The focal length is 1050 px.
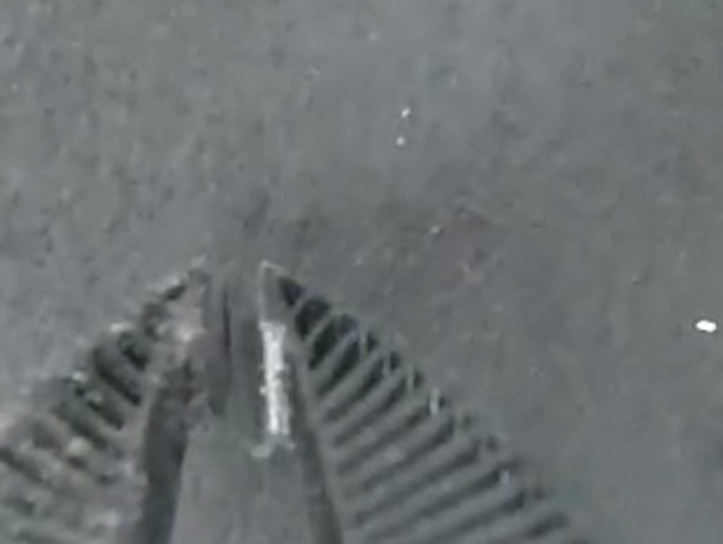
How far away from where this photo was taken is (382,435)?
101 mm

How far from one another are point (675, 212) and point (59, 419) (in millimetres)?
89

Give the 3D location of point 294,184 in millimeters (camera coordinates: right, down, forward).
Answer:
(-9, -11, 135)

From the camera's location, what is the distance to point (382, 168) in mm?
138

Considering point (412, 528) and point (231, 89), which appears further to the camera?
point (231, 89)

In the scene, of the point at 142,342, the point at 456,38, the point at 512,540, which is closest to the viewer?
the point at 512,540

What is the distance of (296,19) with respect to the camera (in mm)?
132

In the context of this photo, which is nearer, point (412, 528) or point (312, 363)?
point (412, 528)

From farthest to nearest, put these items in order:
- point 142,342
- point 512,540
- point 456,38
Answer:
point 456,38 > point 142,342 > point 512,540

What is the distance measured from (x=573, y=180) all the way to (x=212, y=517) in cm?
6.5

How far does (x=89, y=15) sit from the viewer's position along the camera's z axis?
126 millimetres

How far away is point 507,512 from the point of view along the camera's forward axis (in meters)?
0.092

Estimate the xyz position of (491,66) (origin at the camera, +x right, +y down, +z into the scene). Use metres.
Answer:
(0.017, -0.027, 0.139)

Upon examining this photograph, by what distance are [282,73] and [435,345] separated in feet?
0.137

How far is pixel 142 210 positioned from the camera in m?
0.131

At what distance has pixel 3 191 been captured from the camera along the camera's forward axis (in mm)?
127

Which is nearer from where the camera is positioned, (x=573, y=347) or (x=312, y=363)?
(x=312, y=363)

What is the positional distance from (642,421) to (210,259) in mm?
65

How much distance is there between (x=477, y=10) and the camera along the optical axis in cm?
13.7

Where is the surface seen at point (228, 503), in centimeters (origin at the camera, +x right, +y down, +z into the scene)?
(-1.7, 2.9, 13.8)

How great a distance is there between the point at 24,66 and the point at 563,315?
0.257 ft

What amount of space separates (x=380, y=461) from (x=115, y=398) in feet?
0.089

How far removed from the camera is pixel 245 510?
0.139 metres
